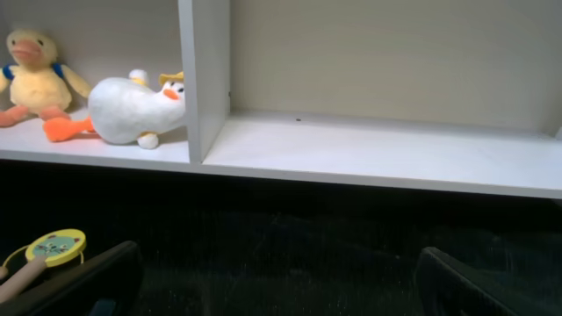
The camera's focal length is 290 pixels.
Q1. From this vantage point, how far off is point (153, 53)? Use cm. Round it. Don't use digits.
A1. forty-three centimetres

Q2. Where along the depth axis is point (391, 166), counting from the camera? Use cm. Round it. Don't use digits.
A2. thirty-four centimetres

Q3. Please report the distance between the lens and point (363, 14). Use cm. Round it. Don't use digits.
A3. forty-one centimetres

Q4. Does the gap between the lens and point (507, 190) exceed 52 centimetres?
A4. no

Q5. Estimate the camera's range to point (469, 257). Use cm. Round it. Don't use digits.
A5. thirty-two centimetres

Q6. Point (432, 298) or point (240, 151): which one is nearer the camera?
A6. point (432, 298)

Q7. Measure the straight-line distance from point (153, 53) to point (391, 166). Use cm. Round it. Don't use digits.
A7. thirty-seven centimetres

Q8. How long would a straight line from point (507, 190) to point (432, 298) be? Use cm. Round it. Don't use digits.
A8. thirty-two centimetres

